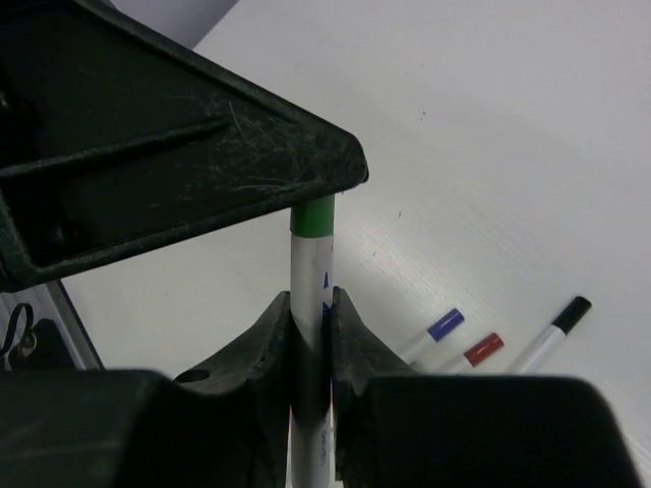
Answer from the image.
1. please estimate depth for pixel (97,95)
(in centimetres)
9.3cm
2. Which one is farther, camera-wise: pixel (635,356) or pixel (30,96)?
pixel (635,356)
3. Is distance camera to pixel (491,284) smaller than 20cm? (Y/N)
N
